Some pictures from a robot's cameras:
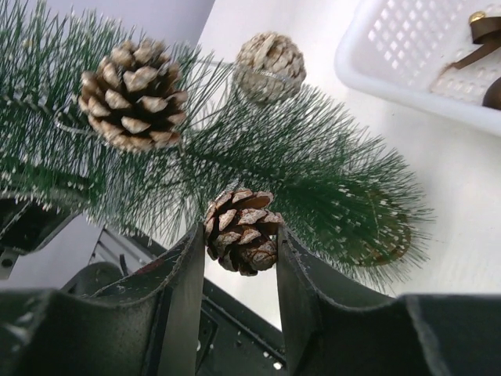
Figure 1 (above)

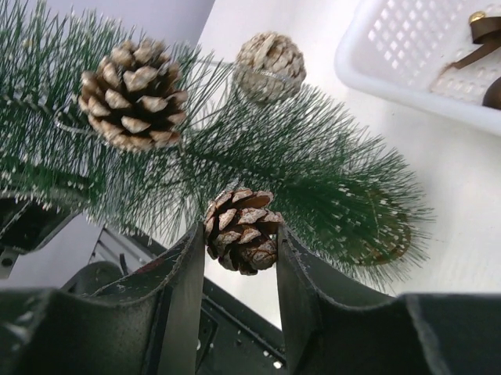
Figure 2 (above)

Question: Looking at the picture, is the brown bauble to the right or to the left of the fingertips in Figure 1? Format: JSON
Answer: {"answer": "right"}

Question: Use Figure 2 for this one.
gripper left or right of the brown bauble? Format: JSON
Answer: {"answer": "left"}

